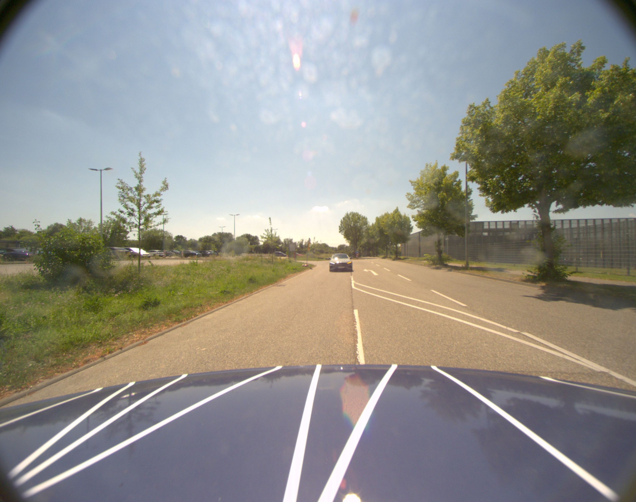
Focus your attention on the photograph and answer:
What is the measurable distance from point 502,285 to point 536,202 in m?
3.70

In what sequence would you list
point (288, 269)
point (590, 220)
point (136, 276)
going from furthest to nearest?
point (590, 220) → point (288, 269) → point (136, 276)

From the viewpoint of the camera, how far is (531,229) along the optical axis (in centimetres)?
883

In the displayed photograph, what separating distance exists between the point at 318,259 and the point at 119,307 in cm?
3518

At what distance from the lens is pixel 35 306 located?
5.25m

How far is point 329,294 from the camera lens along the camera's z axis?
8.82 meters

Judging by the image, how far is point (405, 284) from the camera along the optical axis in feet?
36.0

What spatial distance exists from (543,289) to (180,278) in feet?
45.9

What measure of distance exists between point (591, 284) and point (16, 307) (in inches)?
747

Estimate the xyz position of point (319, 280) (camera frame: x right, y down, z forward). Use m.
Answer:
(-0.01, 1.63, 13.42)

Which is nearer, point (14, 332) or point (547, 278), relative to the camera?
point (14, 332)

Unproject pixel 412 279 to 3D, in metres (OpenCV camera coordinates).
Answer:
(5.46, 1.50, 13.01)

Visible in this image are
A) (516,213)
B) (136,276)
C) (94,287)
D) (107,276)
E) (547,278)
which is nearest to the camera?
(94,287)

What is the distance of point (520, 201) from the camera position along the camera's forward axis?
9447mm

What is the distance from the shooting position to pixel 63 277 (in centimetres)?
664

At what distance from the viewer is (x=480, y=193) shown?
35.3 feet

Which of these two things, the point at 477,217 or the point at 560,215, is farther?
the point at 477,217

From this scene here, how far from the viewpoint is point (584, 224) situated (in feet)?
135

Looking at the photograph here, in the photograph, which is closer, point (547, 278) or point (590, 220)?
point (547, 278)

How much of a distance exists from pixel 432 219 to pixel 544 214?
1056cm

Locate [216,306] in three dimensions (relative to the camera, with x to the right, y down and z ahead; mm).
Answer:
(-3141, 1611, 6817)

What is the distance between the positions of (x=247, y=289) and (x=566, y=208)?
13398mm

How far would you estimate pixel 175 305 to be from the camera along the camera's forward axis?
6.33 metres
